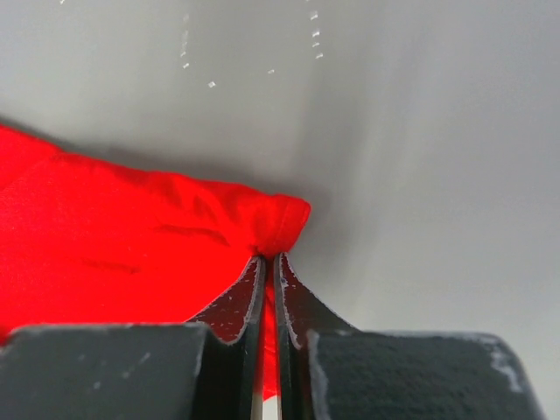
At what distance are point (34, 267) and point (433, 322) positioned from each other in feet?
0.615

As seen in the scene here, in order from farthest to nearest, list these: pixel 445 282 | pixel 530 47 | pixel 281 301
1. pixel 445 282
2. pixel 530 47
3. pixel 281 301

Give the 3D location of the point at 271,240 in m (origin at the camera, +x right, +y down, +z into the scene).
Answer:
(-0.003, 0.011, 0.142)

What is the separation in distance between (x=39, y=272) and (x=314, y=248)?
0.125 metres

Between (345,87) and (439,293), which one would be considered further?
(439,293)

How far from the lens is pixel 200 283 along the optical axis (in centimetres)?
15.2

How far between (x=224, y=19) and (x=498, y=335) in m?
0.187

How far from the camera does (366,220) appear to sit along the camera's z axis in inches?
5.89

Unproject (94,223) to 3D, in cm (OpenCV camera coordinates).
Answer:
(-7.9, 0.5, 14.5)

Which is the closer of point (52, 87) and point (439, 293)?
point (52, 87)

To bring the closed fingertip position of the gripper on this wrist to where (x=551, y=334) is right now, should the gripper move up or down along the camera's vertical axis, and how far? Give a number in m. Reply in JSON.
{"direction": "down", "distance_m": 0.038}

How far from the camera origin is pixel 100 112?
140 mm

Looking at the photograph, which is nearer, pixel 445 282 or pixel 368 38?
pixel 368 38

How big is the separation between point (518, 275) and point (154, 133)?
0.173 m

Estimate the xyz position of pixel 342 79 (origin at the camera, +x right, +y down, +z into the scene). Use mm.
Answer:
(24, -52, 133)

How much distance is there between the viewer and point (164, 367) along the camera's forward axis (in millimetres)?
31

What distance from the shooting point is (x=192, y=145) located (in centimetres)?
14.3

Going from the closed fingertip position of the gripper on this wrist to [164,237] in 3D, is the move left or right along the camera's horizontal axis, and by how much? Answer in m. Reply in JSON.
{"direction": "left", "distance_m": 0.045}

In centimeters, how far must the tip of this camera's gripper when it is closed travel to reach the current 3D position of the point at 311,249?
1.9

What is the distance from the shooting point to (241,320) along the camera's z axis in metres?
0.077

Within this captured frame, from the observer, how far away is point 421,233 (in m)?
0.150

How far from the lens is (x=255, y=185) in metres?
0.147

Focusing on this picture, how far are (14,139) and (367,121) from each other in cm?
14.5

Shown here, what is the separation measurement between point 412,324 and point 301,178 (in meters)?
0.090

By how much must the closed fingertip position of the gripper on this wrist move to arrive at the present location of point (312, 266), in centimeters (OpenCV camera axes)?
(1.9, 0.4, 0.8)

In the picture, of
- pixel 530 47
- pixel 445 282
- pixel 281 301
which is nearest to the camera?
pixel 281 301

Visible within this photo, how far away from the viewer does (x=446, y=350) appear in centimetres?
3.2
